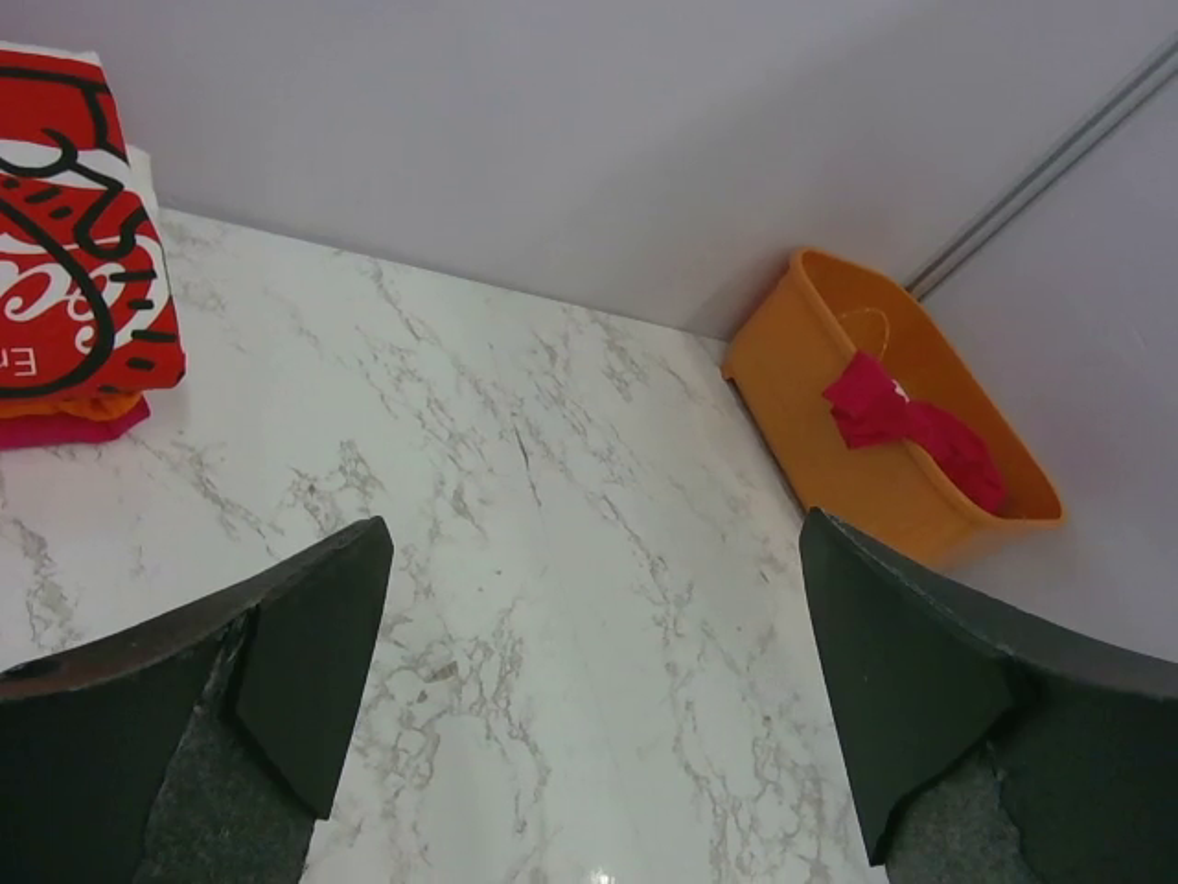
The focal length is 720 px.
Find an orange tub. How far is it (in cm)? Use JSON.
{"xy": [880, 505], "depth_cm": 67.1}
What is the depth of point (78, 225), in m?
0.38
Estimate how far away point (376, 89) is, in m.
0.56
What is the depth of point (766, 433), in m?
0.83
